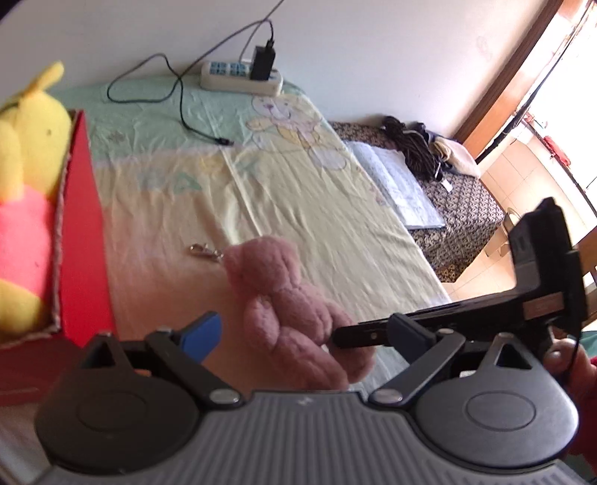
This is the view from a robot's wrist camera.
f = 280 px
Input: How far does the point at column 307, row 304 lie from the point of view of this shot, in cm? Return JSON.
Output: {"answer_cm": 19.4}
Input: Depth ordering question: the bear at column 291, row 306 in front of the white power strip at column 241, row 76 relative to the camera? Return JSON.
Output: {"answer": true}
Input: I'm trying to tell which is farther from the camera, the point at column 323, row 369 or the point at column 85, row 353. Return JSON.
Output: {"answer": "point at column 323, row 369"}
